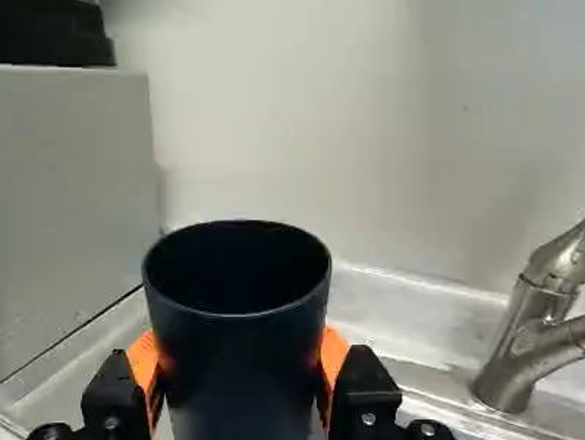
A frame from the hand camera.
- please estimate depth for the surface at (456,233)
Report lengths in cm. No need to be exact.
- 48 centimetres
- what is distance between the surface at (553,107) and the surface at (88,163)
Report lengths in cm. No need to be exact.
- 50 centimetres
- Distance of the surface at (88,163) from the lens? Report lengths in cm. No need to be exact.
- 38 centimetres
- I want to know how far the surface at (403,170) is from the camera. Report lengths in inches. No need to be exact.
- 19 inches
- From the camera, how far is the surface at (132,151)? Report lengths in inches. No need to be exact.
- 17 inches
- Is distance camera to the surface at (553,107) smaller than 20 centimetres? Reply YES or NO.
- NO
